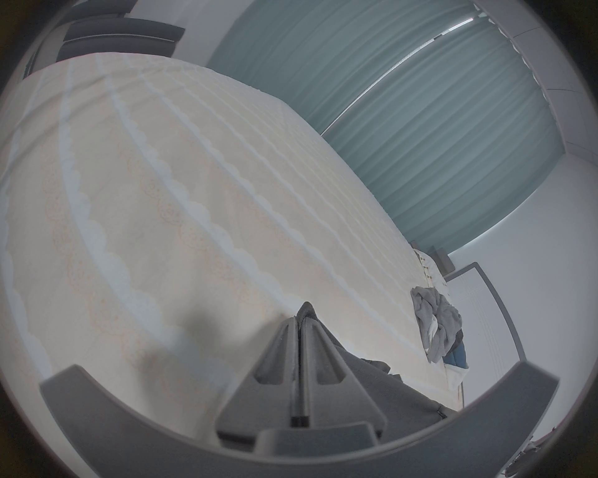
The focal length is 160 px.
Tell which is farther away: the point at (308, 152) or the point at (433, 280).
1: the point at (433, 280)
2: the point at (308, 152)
1
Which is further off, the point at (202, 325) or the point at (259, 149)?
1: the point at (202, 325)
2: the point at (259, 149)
2
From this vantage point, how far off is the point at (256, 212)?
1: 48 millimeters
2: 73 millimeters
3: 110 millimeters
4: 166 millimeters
4
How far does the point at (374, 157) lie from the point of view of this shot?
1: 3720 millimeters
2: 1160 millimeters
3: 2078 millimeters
2
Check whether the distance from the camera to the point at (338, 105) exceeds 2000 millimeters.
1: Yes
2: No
2
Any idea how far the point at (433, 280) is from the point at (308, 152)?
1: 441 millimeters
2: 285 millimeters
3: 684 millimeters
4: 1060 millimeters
4
